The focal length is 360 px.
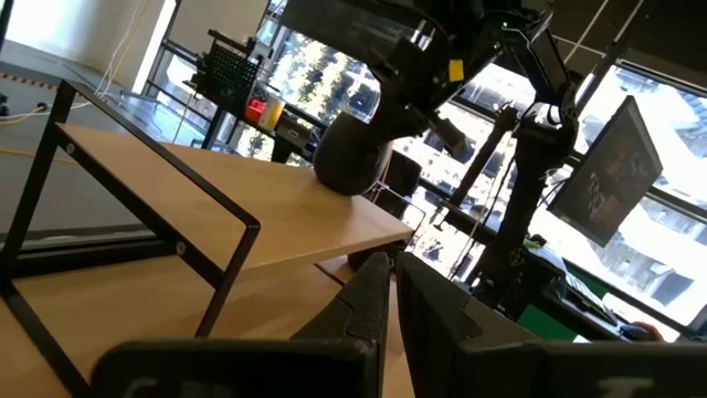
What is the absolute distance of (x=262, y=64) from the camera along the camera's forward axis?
2243mm

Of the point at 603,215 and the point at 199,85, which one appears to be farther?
the point at 199,85

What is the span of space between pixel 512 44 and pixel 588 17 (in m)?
2.91

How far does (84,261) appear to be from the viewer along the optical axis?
1.159ft

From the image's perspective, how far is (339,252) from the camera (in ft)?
1.07

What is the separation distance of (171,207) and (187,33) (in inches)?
158.34

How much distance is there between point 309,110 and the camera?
352.0 centimetres

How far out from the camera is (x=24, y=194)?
0.899 feet

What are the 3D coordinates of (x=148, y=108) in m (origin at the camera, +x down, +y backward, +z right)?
(-0.931, -3.518, -2.063)

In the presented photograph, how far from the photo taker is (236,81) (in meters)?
2.25

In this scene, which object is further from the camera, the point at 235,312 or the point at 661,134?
the point at 661,134

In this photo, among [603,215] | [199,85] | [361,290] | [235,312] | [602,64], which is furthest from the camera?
[602,64]

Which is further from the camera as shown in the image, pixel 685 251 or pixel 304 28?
pixel 304 28

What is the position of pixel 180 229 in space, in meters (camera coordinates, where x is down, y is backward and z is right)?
(0.016, -0.213, -0.105)

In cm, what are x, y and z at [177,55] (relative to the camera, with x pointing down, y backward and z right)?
(-146.0, -352.5, -178.2)

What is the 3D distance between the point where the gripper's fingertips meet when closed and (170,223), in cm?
15.9

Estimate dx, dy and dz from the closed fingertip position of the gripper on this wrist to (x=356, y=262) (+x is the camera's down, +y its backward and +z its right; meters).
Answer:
(0.095, -0.575, -0.011)

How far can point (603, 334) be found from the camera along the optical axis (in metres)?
1.05

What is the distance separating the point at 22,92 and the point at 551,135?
3.52 m

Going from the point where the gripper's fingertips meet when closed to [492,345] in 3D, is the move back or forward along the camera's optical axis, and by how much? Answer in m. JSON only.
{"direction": "back", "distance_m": 0.054}

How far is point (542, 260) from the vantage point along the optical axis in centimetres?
111.3

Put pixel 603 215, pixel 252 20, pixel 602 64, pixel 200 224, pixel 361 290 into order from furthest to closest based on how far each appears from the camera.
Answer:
pixel 252 20 → pixel 602 64 → pixel 603 215 → pixel 200 224 → pixel 361 290

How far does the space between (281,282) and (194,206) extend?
0.29m

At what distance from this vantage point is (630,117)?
101.3 cm

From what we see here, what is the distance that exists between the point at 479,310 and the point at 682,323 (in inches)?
147.28

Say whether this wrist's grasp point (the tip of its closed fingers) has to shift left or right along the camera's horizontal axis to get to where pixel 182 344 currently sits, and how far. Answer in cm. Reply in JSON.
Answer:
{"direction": "left", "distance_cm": 2.7}

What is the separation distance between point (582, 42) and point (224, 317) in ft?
10.49
